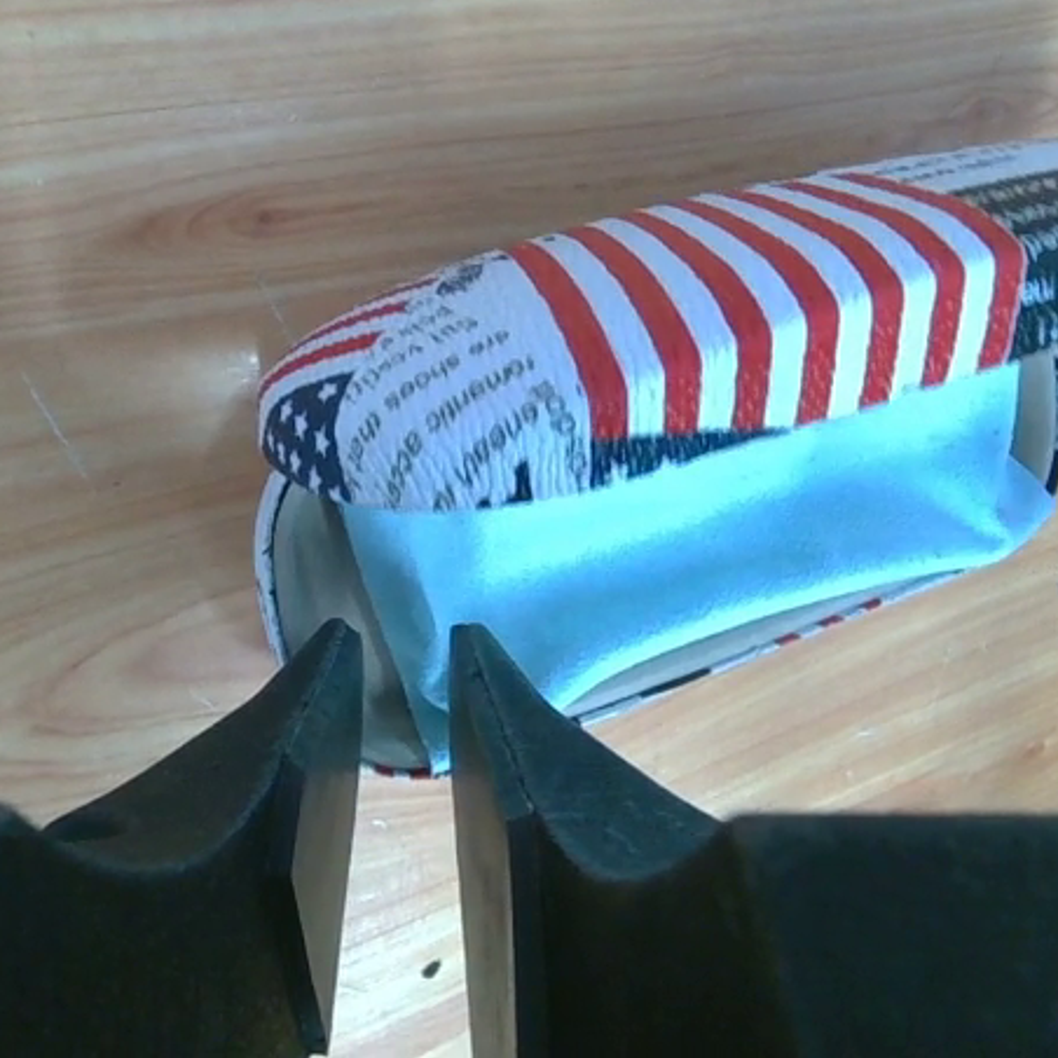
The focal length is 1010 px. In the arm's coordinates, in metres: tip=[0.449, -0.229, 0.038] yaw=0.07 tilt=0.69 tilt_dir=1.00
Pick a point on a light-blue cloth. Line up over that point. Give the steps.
Light-blue cloth: pixel (874, 499)
Where the gripper would land: (382, 622)
Gap right in the image ≈ 0.091 m
Gap up in the image ≈ 0.010 m
Image right, in the arm's axes = (cos(yaw), sin(yaw)) = (cos(0.07), sin(0.07)) = (0.998, 0.070)
Image up, in the arm's axes = (-sin(yaw), cos(yaw)) = (-0.070, 0.998)
Move = gap right * image right + gap up * image up = 0.091 * (0.998, 0.070) + 0.010 * (-0.070, 0.998) = (0.090, 0.016) m
Target = tip + move = (0.449, -0.229) + (0.090, 0.016) = (0.539, -0.213) m
Distance to move = sqrt(0.090^2 + 0.016^2) = 0.091 m
Already lined up (within 0.02 m)? 0.091 >= 0.02, so no
